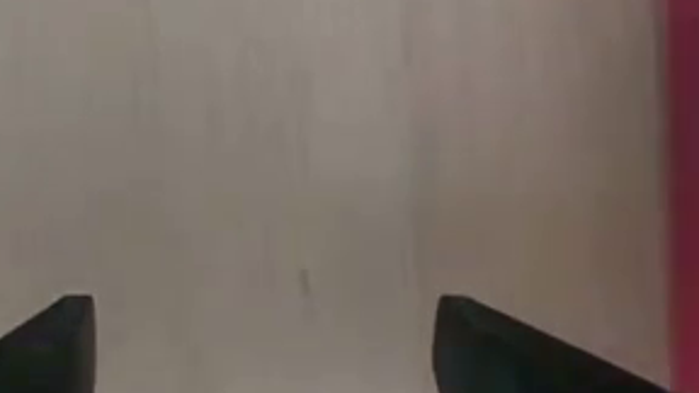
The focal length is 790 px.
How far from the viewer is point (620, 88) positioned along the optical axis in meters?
0.156

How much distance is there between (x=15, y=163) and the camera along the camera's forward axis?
0.137 meters

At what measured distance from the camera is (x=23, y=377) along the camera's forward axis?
0.074m

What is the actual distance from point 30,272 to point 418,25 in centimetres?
8.5

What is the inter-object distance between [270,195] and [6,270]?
0.051 meters

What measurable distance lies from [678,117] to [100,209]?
0.352 feet

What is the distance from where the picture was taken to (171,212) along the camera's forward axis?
0.143 m

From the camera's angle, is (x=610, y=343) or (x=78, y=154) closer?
(x=78, y=154)

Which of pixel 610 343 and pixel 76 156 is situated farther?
pixel 610 343

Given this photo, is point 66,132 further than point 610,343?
No

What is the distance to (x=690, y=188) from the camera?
6.18 inches

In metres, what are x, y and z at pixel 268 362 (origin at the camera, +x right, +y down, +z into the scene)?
(-0.016, 0.031, 0.149)

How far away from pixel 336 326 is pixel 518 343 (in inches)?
2.41

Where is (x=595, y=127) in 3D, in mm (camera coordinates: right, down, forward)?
(44, -13, 156)

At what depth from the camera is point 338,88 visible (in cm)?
14.7

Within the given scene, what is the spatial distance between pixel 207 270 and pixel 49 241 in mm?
30

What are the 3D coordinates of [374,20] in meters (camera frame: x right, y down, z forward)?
(0.004, -0.032, 0.147)

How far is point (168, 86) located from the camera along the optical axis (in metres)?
0.141

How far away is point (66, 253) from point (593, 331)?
3.95 inches

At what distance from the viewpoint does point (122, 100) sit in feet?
0.459

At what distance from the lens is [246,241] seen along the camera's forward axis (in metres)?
0.146
